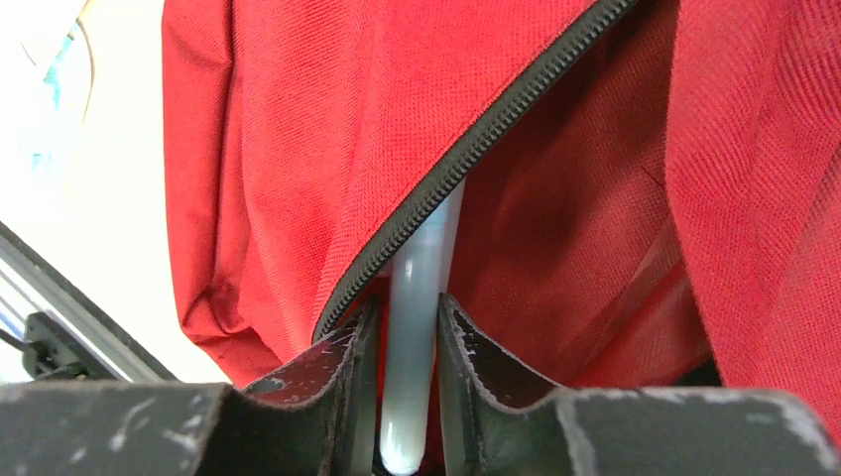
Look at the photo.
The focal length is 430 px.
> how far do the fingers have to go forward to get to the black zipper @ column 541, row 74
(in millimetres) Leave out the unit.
6
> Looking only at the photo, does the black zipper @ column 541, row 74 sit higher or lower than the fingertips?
higher
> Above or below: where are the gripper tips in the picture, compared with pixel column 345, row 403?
above
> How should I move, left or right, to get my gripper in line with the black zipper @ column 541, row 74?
right
